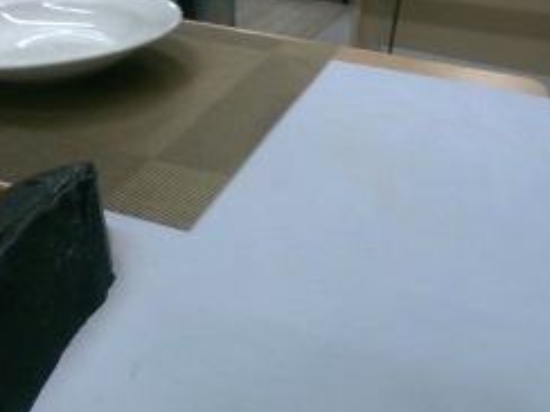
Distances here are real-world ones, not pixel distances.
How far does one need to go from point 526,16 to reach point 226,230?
55.67 inches

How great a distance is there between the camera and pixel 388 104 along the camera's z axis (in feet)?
1.199

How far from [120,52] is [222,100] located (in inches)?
2.95

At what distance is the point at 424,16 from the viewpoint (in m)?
1.408

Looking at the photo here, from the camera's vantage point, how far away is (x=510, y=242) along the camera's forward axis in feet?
0.790

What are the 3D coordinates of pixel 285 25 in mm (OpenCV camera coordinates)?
(61, -1015, 2719)

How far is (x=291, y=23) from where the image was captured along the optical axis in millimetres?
2781

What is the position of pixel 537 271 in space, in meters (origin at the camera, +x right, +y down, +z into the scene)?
(0.125, 0.031, 0.224)

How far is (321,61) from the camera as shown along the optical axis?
1.420ft

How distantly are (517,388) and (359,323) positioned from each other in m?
0.063

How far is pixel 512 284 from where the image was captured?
21.7 cm

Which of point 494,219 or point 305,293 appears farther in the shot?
point 494,219

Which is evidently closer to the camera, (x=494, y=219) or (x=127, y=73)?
(x=494, y=219)

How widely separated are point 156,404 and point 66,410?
2.9cm

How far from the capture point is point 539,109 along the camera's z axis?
37.0cm

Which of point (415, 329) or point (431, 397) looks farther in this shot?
point (415, 329)

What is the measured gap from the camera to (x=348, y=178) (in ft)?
0.929

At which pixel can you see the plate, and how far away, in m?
(23, 23), 0.440 m
